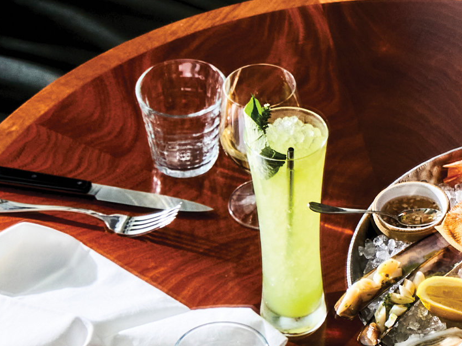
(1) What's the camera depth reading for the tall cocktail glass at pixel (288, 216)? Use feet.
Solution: 3.8
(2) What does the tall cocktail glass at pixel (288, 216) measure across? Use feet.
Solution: 0.2
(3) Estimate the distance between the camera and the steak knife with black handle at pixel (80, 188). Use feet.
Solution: 4.4
